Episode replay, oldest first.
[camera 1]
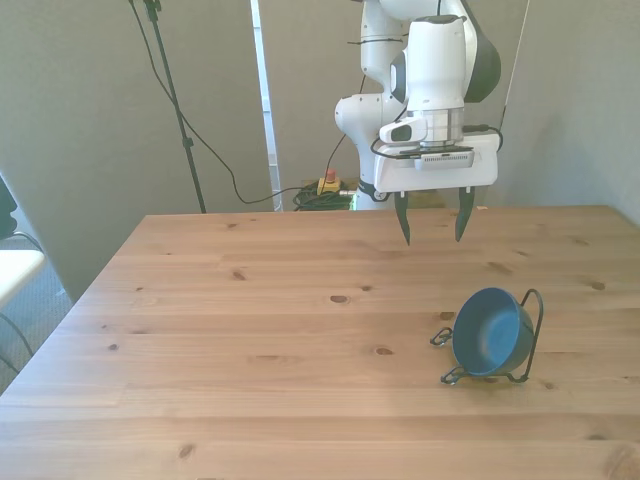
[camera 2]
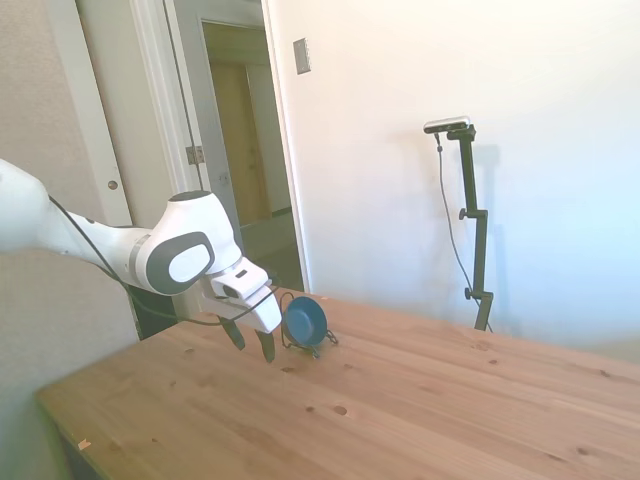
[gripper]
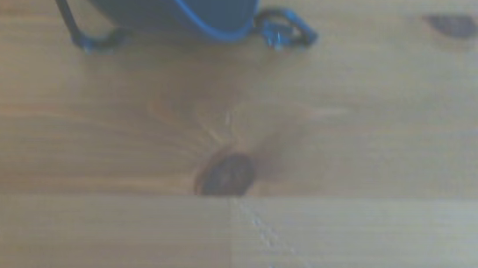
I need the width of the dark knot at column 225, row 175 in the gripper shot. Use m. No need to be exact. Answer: 0.03
